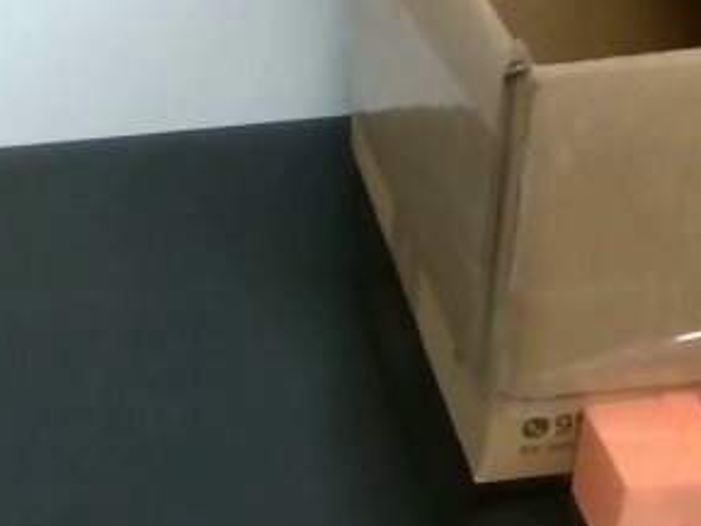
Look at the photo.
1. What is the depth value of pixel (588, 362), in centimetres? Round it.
Close to 44 centimetres.
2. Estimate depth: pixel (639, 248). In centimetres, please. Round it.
Somewhere near 42 centimetres.
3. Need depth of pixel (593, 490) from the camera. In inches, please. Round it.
Maybe 18 inches.
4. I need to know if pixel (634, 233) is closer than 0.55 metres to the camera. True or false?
True.
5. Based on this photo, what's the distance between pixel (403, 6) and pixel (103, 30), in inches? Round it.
Around 7 inches.
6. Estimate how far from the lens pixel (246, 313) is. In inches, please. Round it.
I'd say 21 inches.
